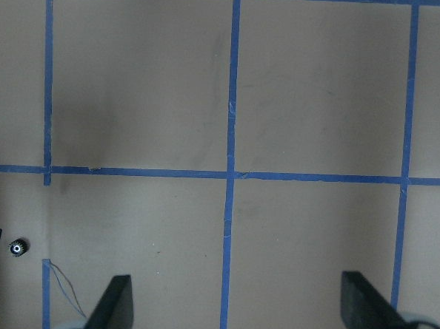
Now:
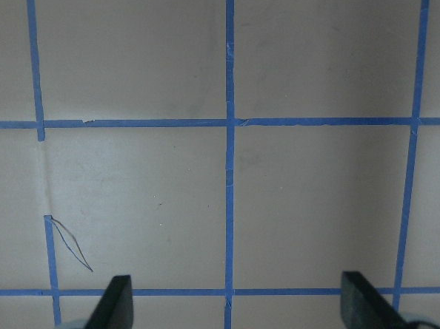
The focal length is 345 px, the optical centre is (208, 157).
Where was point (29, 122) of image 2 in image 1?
[36, 167]
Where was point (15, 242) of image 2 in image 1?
[11, 286]
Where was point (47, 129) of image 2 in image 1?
[53, 175]
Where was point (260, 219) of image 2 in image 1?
[256, 271]
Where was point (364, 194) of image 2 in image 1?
[357, 248]
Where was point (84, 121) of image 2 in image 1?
[89, 168]
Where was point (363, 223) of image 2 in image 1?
hidden
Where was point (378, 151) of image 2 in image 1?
[370, 207]
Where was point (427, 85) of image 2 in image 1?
[414, 147]
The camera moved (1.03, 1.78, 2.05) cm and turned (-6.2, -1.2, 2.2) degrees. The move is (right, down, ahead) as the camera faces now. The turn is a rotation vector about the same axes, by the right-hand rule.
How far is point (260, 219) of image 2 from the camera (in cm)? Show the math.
Same point in image 1: (256, 271)
Lens distortion: small
Without the rotation = (256, 271) rotated by (6.2, 1.2, -2.2) degrees = (265, 229)
Parallax in y = 229 - 219 = 10 px
Pixels from centre = 229 - 157 = 72 px
Depth = (focal length · move down - pixels from centre · move ahead) / parallax = (345 · 1.78 - 72 · 2.05) / 10 = (614.1 - 147.6) / 10 = 466.5 / 10 = 46.6 cm
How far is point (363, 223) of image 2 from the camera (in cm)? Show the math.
Same point in image 1: hidden, so can't triangulate
Depth by eye ≈ 47.0 cm
